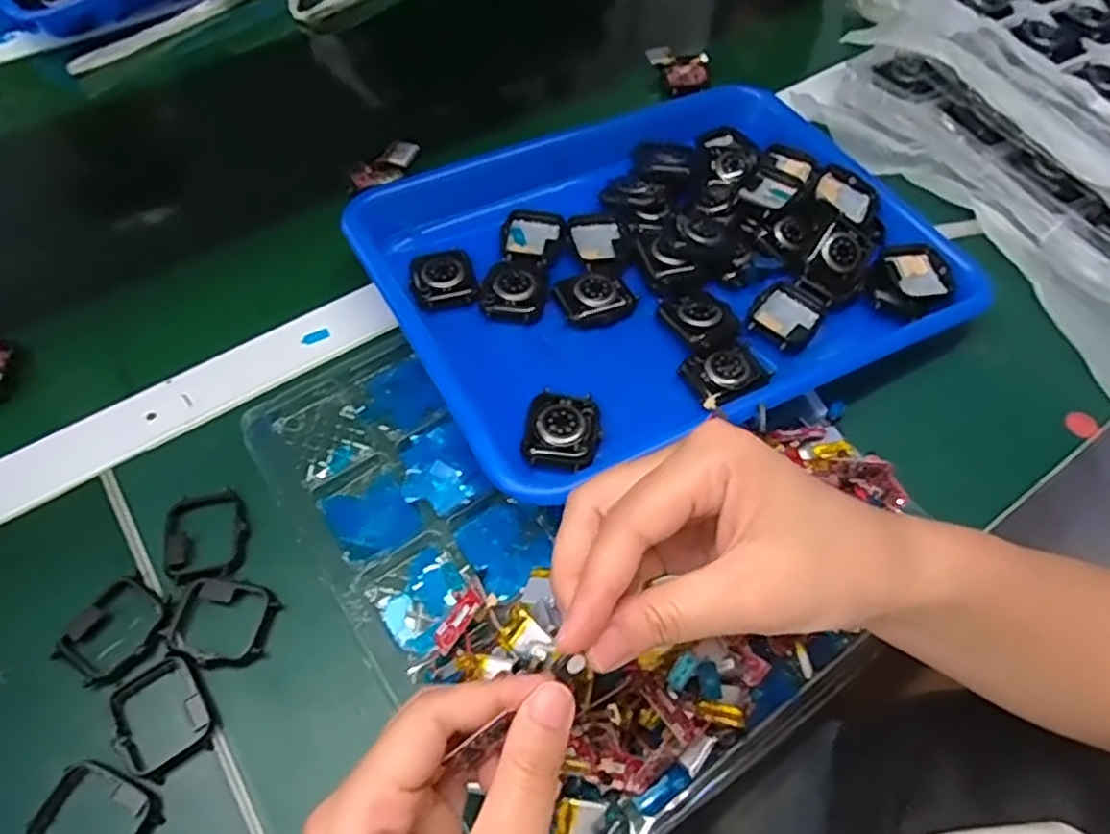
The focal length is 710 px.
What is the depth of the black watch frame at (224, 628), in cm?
33.0
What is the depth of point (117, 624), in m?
0.325
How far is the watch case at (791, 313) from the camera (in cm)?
41.3
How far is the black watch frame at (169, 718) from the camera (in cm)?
30.9
